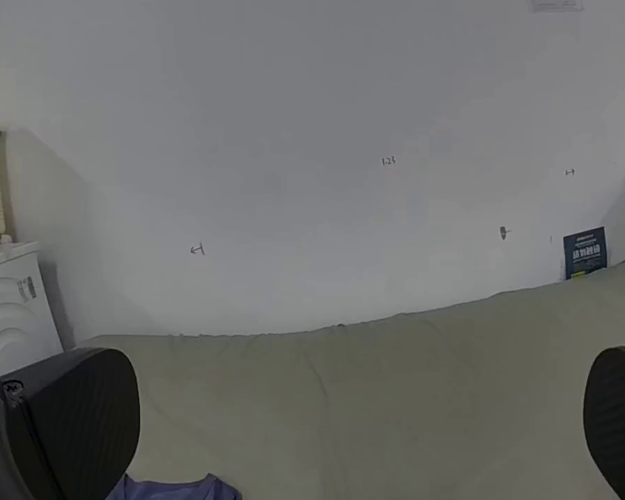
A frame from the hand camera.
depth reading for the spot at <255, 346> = 1.134 metres
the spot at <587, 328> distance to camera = 0.799 metres
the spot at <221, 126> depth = 1.186 metres
